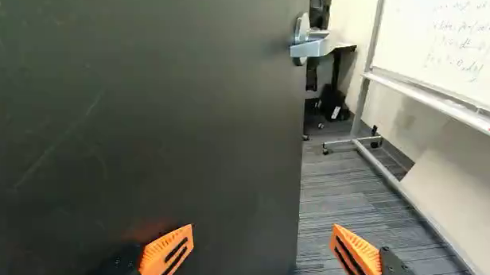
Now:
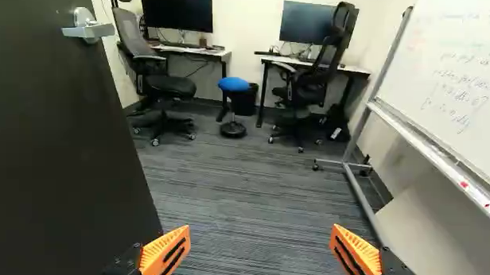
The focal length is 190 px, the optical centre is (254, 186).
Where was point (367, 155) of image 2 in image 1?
[373, 126]
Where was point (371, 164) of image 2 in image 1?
[380, 134]
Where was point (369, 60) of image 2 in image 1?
[352, 33]
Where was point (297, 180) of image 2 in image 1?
[311, 168]
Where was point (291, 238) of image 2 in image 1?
[322, 225]
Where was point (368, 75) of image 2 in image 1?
[355, 47]
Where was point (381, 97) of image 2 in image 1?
[377, 65]
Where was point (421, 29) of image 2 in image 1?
out of view
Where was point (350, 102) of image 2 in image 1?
[341, 79]
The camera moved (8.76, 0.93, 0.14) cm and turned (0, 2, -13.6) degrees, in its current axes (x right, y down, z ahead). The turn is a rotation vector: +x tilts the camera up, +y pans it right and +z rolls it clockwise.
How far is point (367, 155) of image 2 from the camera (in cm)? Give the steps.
In image 1: (373, 126)
Lens distortion: small
Corrected for the turn = (373, 126) rotated by (0, -2, 13.6) degrees = (374, 156)
Parallax in x = 374 - 367 = 7 px, too small to triangulate
Estimated depth ≈ 195.5 cm
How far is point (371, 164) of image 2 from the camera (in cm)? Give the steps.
In image 1: (380, 134)
Lens distortion: small
Corrected for the turn = (380, 134) rotated by (0, -2, 13.6) degrees = (379, 165)
Parallax in x = 379 - 371 = 8 px, too small to triangulate
Estimated depth ≈ 186.7 cm
